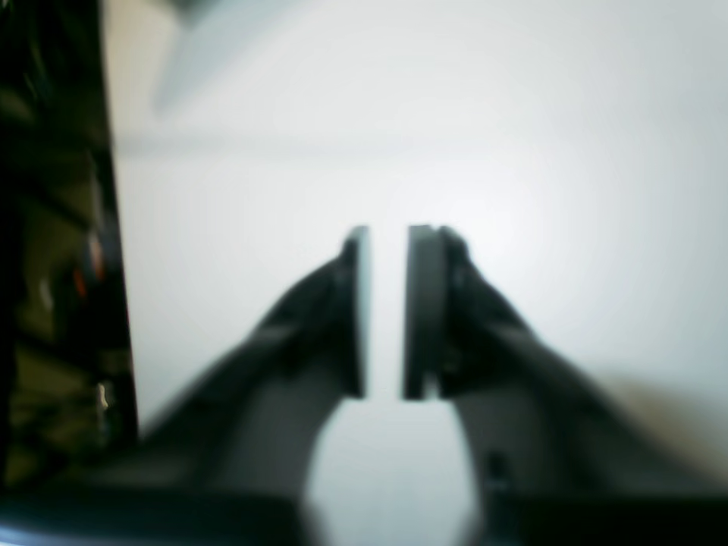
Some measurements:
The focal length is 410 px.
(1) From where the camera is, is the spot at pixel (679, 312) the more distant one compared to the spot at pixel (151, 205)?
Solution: No
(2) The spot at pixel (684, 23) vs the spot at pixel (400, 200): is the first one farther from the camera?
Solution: No
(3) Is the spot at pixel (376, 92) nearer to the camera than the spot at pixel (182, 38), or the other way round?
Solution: The spot at pixel (376, 92)
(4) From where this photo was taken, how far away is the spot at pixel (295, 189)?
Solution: 36.7 cm
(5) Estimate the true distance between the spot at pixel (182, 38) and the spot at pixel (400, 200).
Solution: 37.5 cm
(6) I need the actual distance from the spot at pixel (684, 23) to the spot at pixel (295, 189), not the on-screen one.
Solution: 28.7 cm
